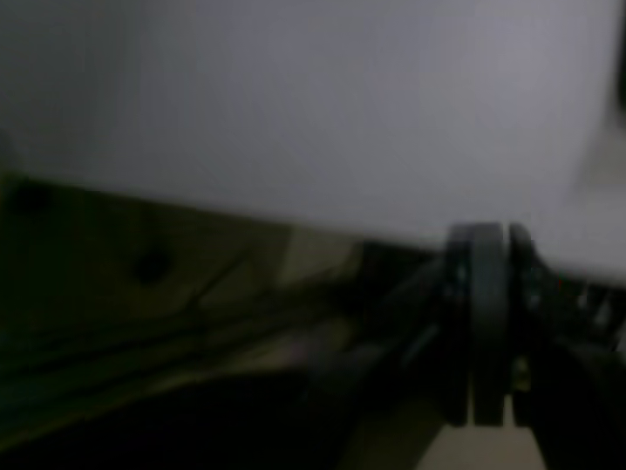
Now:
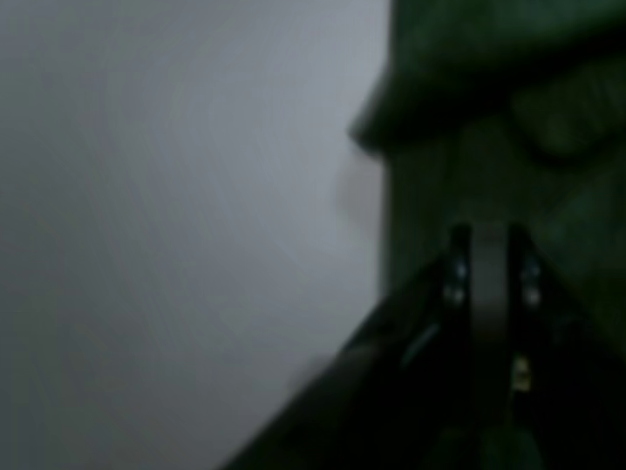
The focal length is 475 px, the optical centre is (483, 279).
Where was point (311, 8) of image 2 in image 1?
out of view
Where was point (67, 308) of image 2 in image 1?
[384, 1]
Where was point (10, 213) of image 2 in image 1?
out of view
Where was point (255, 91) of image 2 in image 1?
out of view
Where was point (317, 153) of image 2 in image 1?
out of view
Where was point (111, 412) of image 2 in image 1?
[421, 80]
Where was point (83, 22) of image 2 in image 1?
out of view
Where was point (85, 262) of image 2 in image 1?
out of view
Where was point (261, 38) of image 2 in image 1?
out of view
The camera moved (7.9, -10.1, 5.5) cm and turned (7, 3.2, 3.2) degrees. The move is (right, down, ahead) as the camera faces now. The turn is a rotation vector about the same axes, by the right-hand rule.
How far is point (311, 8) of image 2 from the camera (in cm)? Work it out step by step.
Same point in image 1: out of view, so can't triangulate
Depth ≈ 13.3 cm
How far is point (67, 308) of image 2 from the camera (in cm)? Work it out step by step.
Same point in image 1: (384, 1)
Lens distortion: small
Without the rotation = (384, 1) rotated by (-7, -3.2, -3.2) degrees = (350, 77)
Parallax in x = 350 - 67 = 283 px
Pixels from centre = 350 - 483 = -133 px
Depth = (focal length × move right - pixels from centre × move ahead) / parallax = (475 × 7.9 - (-133) × 5.5) / 283 = (3752.5 - (-731.5)) / 283 = 4484 / 283 = 15.8 cm
